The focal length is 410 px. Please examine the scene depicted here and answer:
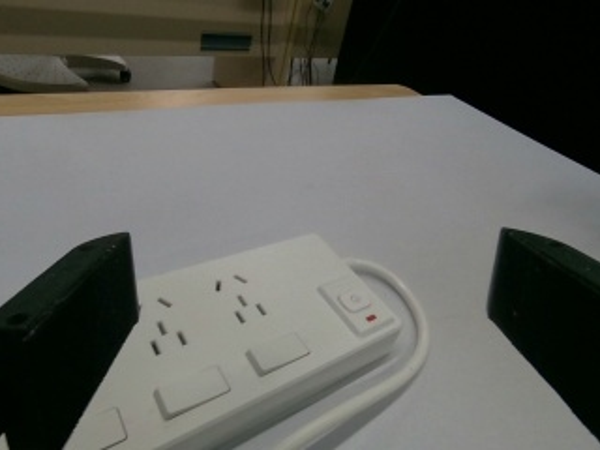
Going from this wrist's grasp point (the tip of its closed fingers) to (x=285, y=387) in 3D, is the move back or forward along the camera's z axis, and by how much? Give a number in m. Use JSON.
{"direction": "forward", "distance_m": 0.071}

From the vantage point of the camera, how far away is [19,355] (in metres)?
0.058

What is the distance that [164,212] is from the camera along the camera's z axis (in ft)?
0.962

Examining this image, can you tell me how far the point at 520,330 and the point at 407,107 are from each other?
22.04 inches

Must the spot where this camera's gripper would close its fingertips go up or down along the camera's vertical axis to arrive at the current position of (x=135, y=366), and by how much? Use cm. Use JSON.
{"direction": "down", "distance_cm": 5.4}

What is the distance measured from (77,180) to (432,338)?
276 millimetres

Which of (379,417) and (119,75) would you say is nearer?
(379,417)

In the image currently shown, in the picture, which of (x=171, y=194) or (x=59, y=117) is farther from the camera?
(x=59, y=117)

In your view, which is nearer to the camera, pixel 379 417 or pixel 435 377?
pixel 379 417

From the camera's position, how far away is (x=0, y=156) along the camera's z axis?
0.300 meters

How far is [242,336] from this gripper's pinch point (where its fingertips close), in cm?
10.0

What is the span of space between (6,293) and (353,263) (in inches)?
8.27

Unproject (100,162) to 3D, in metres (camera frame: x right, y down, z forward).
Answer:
(-0.165, -0.052, 0.325)

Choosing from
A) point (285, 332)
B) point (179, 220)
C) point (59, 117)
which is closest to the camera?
point (285, 332)

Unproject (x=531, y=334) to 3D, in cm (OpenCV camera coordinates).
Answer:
(4.8, 2.3, 8.8)

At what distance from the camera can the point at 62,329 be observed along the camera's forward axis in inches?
2.62

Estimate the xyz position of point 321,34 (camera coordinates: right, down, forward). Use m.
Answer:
(0.084, -0.761, 1.634)

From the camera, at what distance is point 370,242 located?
1.059 ft

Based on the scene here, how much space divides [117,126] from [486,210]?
36.6 centimetres

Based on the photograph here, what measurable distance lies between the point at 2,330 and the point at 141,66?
222.6 centimetres

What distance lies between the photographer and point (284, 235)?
0.306 m

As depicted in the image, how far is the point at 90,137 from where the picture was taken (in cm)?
35.0

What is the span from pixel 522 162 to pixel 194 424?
51.6 centimetres

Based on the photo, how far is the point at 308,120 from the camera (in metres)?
0.488

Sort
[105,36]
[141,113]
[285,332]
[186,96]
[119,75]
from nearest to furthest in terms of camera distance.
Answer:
[285,332] < [141,113] < [186,96] < [105,36] < [119,75]

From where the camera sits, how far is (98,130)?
14.28 inches

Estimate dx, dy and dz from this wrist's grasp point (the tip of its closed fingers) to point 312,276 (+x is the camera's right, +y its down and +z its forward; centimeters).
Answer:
(0.6, 2.3, 12.8)
